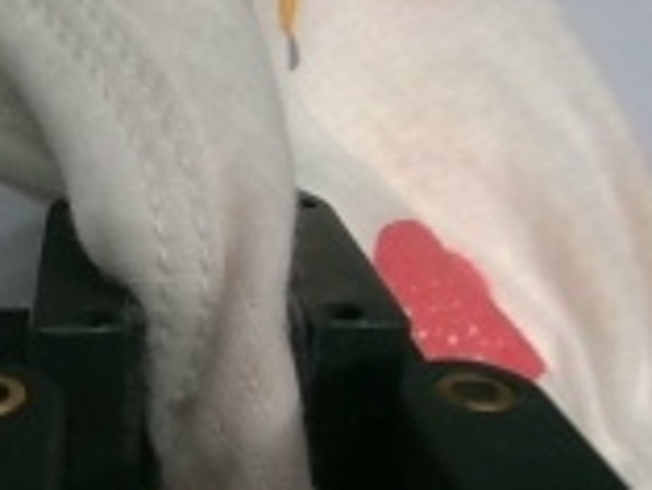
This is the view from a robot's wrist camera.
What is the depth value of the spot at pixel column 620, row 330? Approximately 0.148 m
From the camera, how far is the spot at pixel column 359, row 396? Approximately 0.086 m
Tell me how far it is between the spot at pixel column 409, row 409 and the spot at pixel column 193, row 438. Approximately 0.022 m
